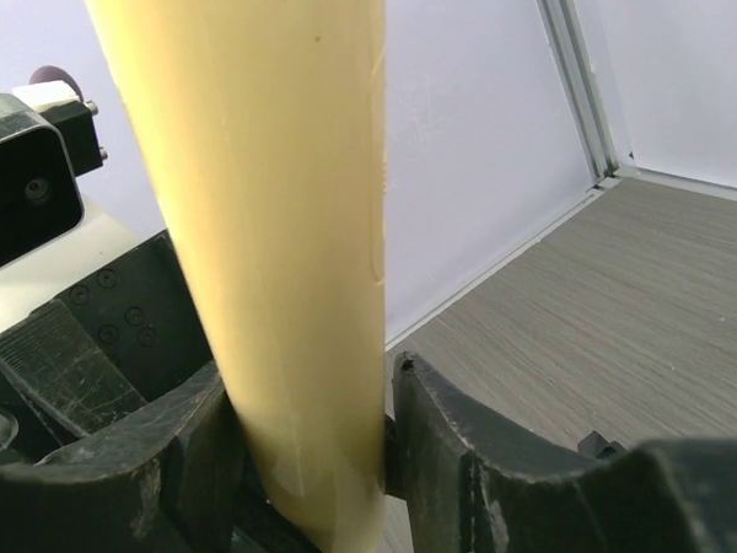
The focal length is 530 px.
The gripper tips — how far from the cream-yellow microphone at [248, 71]?
Answer: The distance separating the cream-yellow microphone at [248, 71] from the fingertips is 9.8 cm.
